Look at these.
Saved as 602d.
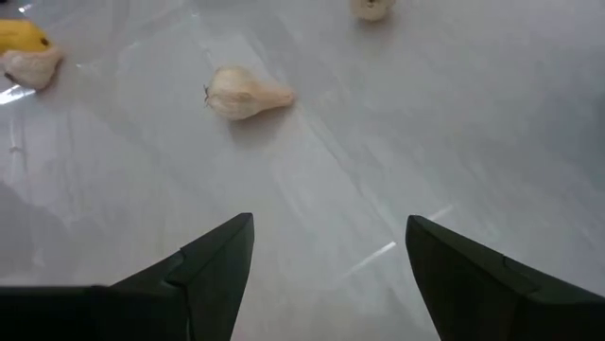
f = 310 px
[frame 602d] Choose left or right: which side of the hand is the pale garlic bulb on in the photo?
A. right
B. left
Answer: B.
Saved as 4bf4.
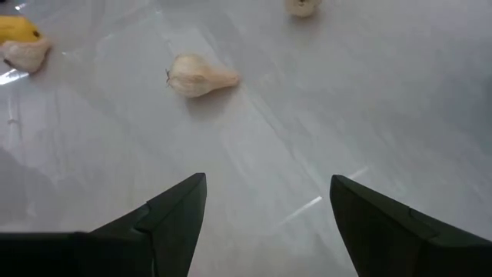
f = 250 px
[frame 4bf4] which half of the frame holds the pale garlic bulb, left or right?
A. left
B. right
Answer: A.
